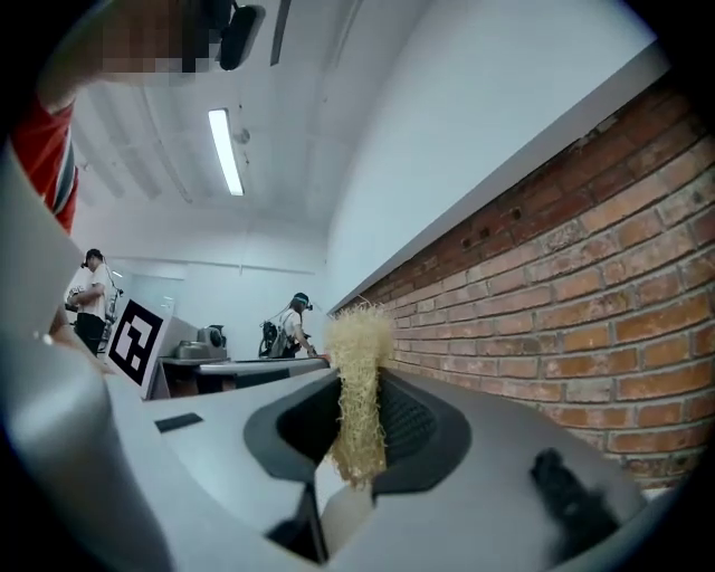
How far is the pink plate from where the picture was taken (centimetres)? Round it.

The camera can't see the pink plate from here.

Give the depth of the scrubber relative to the camera. In centimetres, please. Round it.

10 cm.

